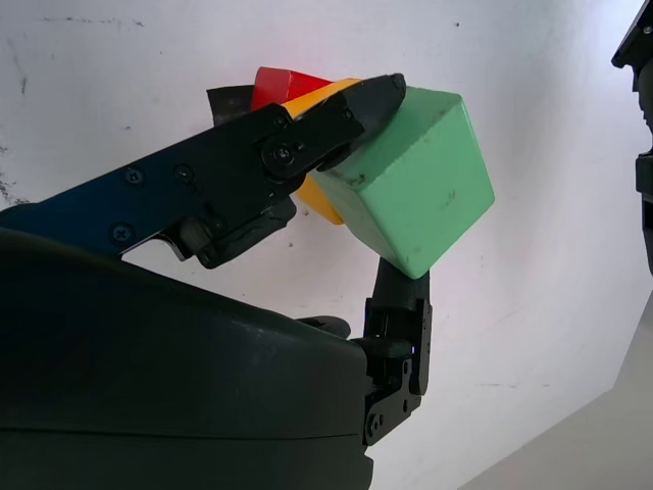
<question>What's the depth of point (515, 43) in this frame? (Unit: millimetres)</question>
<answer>310 mm</answer>
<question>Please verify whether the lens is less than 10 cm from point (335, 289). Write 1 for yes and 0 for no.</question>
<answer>0</answer>
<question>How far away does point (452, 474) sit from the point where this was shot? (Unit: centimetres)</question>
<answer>58.2 cm</answer>
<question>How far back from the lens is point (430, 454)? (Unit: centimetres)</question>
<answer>52.3 cm</answer>
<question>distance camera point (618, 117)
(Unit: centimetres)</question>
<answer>41.7 cm</answer>
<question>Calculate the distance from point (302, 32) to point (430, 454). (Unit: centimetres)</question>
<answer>51.4 cm</answer>
